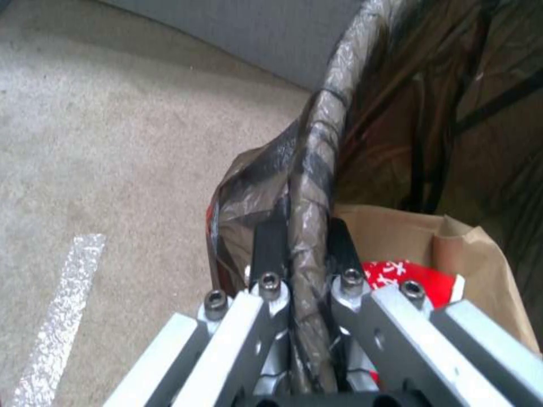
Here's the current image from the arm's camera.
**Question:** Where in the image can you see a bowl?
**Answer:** Can't see any bowl

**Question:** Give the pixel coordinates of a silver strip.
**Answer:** [57, 316]

